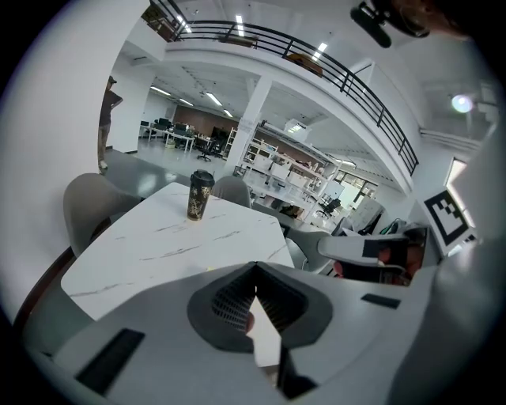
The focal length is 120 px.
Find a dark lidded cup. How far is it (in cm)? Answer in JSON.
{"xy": [201, 194], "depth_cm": 40.1}
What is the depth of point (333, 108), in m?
1.672
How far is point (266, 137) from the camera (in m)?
4.583
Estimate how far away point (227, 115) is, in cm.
462.5
